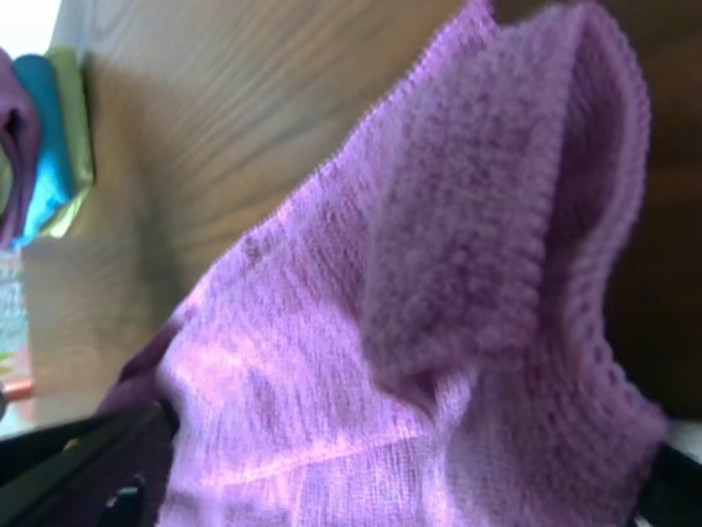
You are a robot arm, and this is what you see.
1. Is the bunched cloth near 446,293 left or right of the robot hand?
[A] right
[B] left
A
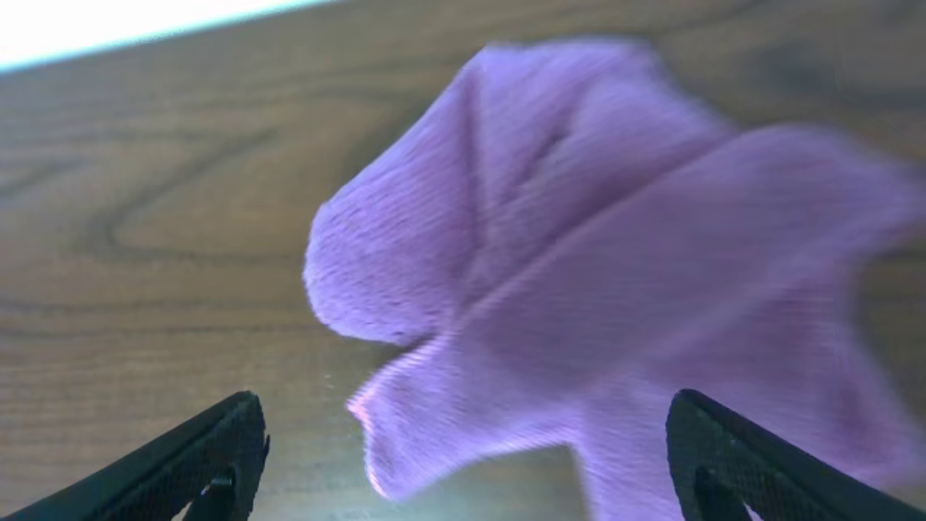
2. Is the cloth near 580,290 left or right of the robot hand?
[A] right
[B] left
A
